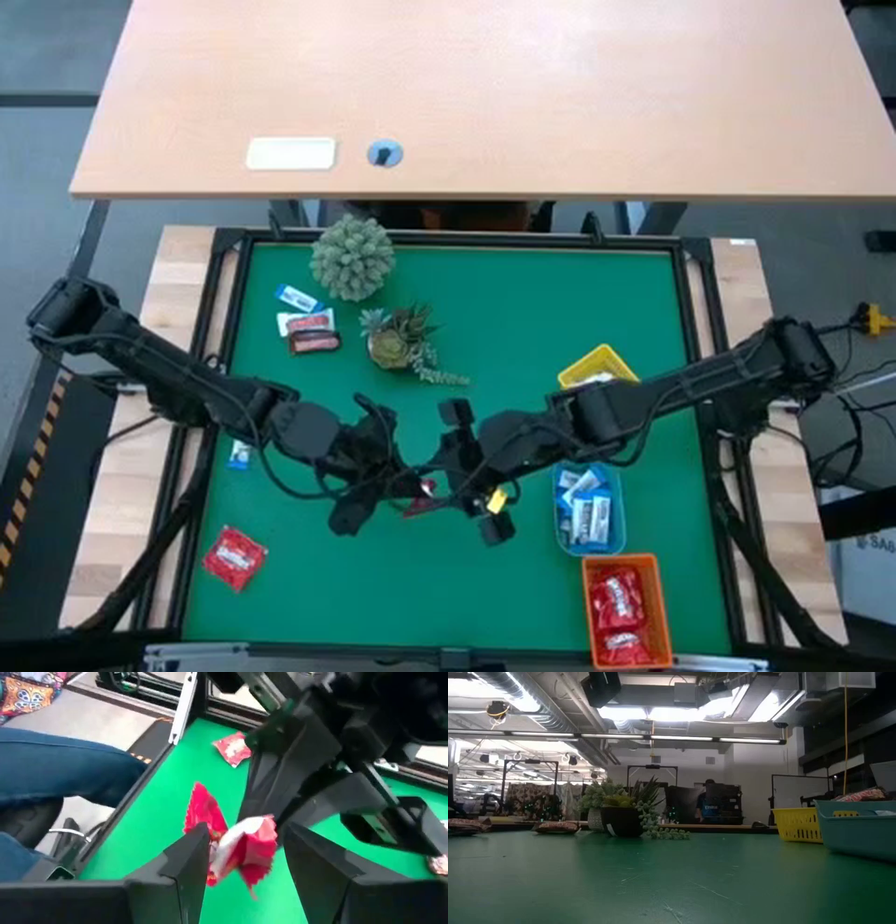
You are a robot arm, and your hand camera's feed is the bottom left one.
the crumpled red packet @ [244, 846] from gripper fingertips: 7 mm
